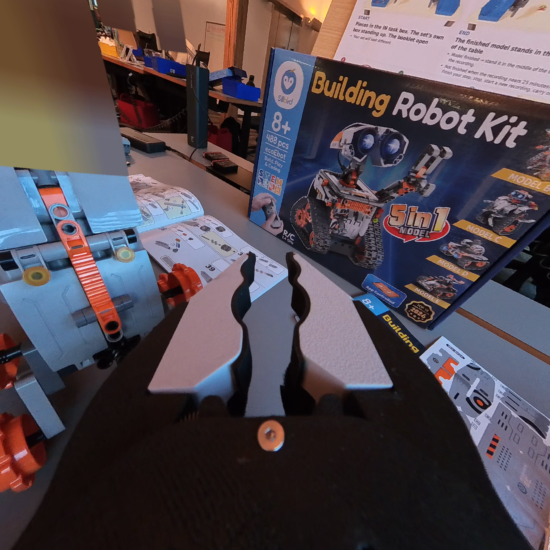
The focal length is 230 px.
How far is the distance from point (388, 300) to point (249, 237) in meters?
0.220

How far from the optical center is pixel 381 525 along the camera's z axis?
1.53 inches

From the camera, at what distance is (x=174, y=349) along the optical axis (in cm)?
7.5

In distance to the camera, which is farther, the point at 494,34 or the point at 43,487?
the point at 494,34

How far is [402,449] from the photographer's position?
0.048m

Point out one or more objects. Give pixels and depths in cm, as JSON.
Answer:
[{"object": "part-built grey-and-orange model", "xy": [74, 282], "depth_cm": 10.8}]

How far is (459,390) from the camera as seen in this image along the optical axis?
0.756 ft

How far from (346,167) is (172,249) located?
0.235 meters

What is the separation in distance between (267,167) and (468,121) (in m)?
0.227

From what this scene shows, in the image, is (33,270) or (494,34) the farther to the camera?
(494,34)

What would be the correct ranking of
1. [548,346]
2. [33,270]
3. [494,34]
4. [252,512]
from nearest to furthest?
1. [252,512]
2. [33,270]
3. [494,34]
4. [548,346]

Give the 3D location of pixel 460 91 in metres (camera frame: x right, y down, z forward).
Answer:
(0.152, -0.150, 0.189)

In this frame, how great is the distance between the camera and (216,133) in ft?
9.188

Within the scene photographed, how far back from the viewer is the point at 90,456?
5.0 centimetres

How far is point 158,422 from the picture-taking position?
0.056m

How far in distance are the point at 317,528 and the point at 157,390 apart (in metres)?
0.048

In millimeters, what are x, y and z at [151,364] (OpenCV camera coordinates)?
(-37, 27, 70)

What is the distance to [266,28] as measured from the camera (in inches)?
196.76
